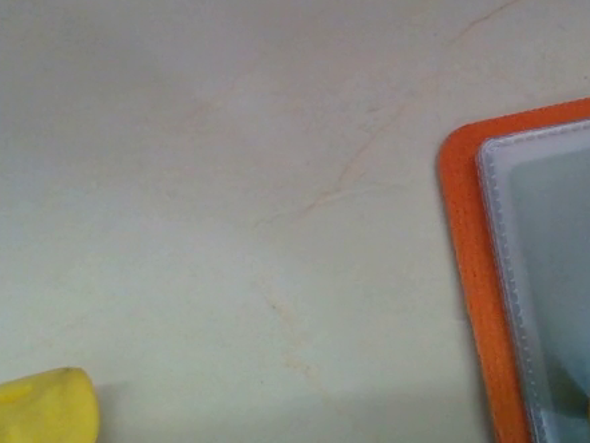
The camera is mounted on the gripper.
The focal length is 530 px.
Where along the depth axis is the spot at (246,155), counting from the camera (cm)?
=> 10.2
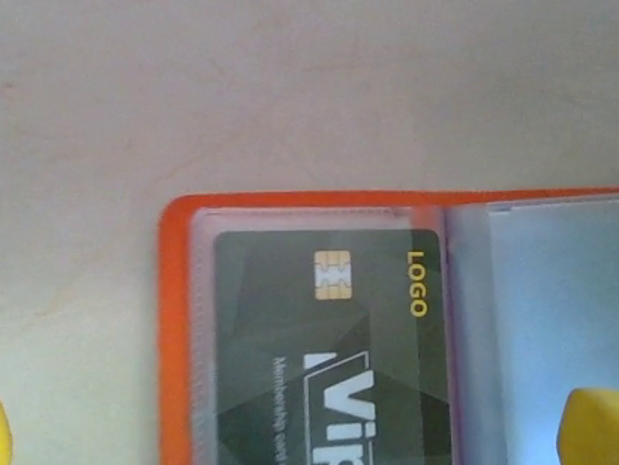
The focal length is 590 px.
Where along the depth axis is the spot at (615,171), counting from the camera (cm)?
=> 16.6
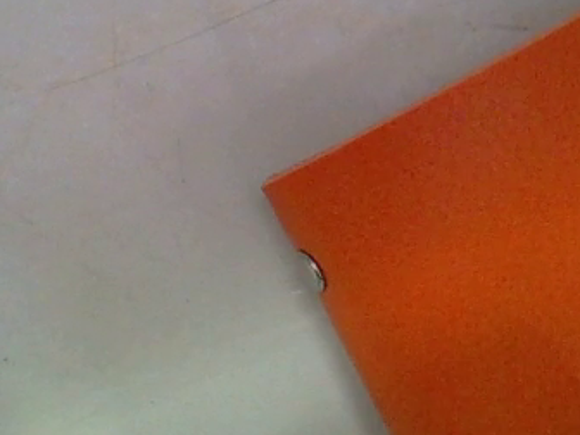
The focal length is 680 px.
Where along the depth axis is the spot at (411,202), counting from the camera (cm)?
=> 9.3
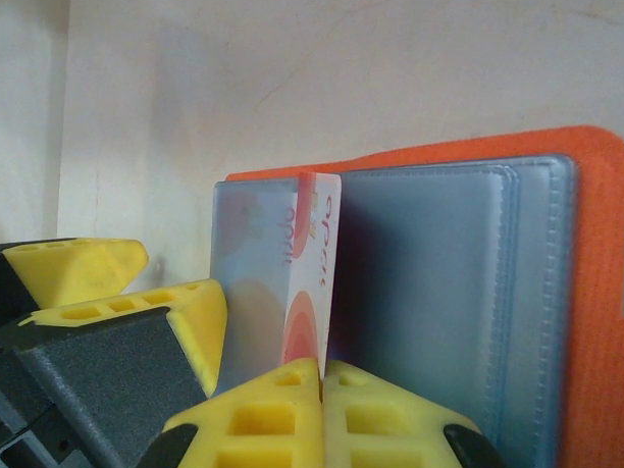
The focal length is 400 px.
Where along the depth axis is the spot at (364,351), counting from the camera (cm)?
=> 10.2
